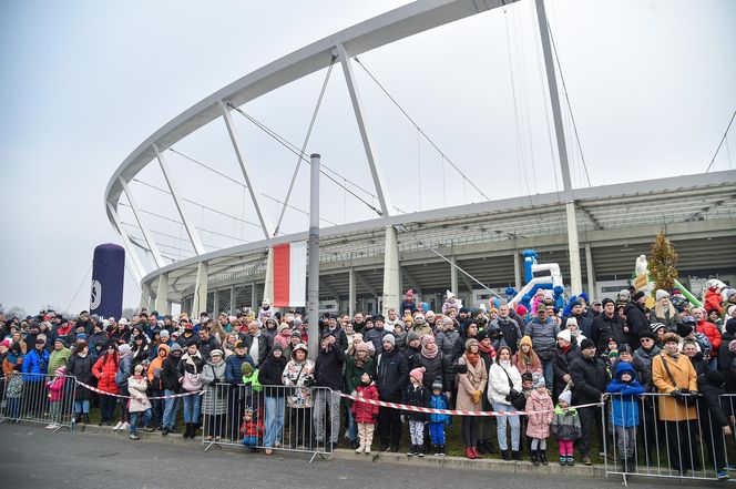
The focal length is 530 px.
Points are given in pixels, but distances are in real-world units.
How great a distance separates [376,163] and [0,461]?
635 inches

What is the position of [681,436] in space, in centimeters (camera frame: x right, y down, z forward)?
(391, 240, 657)

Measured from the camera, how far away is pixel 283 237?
2378 centimetres

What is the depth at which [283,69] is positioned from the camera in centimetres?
2280

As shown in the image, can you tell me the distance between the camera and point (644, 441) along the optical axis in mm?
6852

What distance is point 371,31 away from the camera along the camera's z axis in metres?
20.1

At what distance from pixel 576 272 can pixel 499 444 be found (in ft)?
34.4

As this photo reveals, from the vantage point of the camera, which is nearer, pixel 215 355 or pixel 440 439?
pixel 440 439

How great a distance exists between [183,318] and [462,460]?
8.32 metres

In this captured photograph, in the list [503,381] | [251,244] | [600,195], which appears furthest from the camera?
[251,244]

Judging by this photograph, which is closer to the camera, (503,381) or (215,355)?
(503,381)

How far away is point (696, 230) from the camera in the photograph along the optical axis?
25219 mm

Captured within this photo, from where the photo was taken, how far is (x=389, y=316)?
10594 mm

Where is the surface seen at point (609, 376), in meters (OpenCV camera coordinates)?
(3.29, 1.80, 7.17)

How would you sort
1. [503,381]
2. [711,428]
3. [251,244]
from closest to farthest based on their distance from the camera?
1. [711,428]
2. [503,381]
3. [251,244]

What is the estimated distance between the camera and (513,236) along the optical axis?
29.1 metres

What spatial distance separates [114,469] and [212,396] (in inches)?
79.4

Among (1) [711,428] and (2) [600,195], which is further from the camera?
(2) [600,195]

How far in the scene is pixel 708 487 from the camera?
6020 mm

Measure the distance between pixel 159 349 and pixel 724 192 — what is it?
1821cm

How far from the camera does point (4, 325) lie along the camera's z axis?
13.7m

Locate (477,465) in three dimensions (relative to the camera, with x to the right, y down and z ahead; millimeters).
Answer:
(1483, 2997, 7145)

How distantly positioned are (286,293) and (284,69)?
49.3ft
